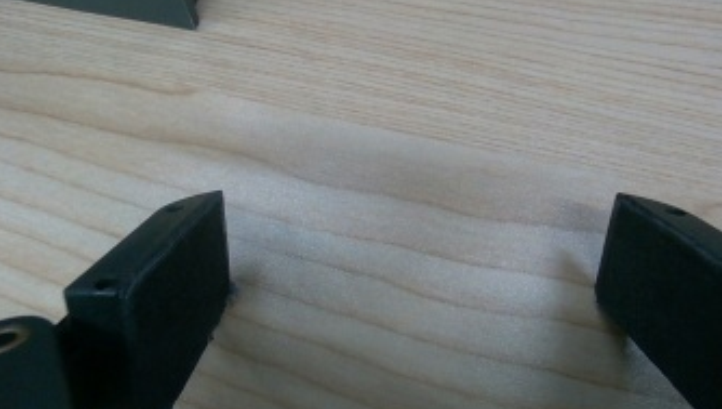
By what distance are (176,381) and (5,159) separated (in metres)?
0.09

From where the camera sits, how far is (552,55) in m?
0.13

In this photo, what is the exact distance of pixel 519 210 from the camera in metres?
0.11

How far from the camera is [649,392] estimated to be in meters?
0.09

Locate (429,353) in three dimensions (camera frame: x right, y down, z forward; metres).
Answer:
(0.014, 0.031, 0.096)

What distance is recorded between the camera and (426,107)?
0.12 metres

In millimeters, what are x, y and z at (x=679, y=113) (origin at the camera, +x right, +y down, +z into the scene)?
(85, -24, 123)

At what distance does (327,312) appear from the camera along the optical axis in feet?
0.33

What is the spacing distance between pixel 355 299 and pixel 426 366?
0.066 ft

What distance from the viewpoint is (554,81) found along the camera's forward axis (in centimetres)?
12.9

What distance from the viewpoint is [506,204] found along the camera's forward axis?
0.11 meters

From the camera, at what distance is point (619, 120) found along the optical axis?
12.3cm

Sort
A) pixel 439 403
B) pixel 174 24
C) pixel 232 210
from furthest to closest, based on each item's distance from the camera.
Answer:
pixel 174 24, pixel 232 210, pixel 439 403

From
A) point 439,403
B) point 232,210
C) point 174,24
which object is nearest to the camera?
point 439,403

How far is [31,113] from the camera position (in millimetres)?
126

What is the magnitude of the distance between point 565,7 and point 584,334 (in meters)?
0.10

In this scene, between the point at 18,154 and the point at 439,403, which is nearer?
the point at 439,403

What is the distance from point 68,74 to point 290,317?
96 mm

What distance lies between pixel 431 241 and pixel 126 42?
0.11m

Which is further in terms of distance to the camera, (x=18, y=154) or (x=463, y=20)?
(x=463, y=20)

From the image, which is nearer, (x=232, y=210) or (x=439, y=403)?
(x=439, y=403)

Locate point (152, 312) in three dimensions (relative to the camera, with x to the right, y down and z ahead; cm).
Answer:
(-2.9, 1.5, 6.6)

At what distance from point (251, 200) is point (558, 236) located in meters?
0.07
